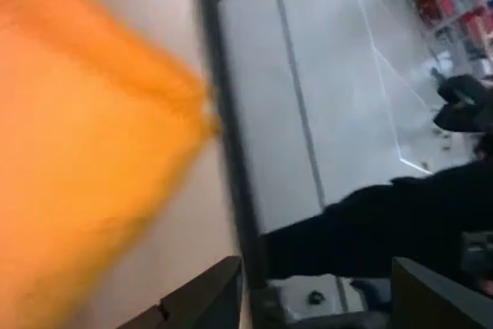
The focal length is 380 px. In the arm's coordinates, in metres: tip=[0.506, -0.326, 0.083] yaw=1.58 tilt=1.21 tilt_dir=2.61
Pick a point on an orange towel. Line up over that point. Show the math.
Orange towel: pixel (55, 130)
Going straight down, the gripper lands at: (183, 309)
Gap right in the picture: about -0.062 m
Gap up in the picture: about 0.039 m
Picture right, in the arm's axes = (cos(yaw), sin(yaw)) = (cos(1.58), sin(1.58)) = (-0.009, 1.000)
Picture up, in the arm's axes = (-sin(yaw), cos(yaw)) = (-1.000, -0.009)
Move = gap right * picture right + gap up * picture up = -0.062 * (-0.009, 1.000) + 0.039 * (-1.000, -0.009) = (-0.038, -0.062) m
Target = tip + move = (0.506, -0.326) + (-0.038, -0.062) = (0.468, -0.388) m
Distance to move = sqrt((-0.038)^2 + (-0.062)^2) = 0.073 m
Lined up before the move (within 0.02 m)? 0.073 >= 0.02, so no
